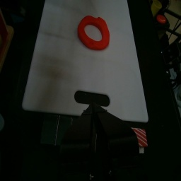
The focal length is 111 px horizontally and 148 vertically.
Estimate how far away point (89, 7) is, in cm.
33.9
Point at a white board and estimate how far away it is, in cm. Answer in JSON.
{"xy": [63, 71], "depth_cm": 25.3}
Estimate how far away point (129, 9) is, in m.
0.386
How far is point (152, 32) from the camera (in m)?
0.378
